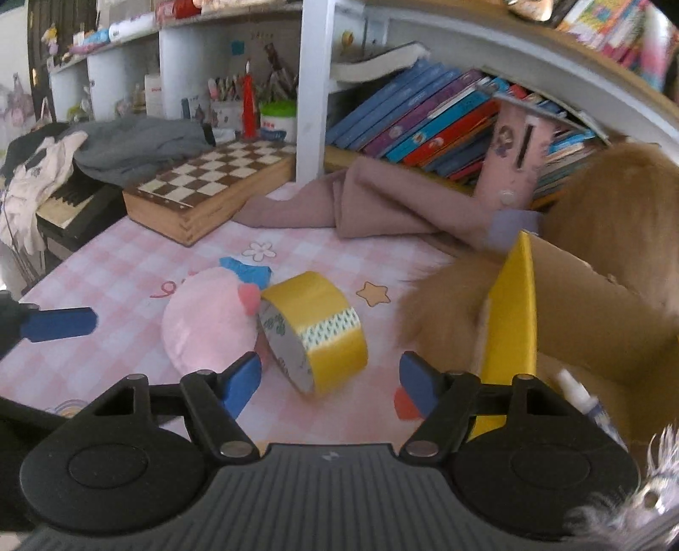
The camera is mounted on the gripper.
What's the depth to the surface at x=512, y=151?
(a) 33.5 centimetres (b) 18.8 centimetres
a
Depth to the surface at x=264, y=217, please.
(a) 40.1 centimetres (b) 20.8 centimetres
a
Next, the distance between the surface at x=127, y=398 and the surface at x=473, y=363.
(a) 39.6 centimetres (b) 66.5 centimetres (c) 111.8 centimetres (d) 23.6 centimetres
d
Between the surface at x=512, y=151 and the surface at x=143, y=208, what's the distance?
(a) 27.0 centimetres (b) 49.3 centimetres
b
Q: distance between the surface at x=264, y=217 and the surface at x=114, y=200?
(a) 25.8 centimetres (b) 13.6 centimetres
a
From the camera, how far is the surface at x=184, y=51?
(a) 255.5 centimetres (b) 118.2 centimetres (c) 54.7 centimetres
c
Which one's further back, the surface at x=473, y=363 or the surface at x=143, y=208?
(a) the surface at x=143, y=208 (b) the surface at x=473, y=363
a
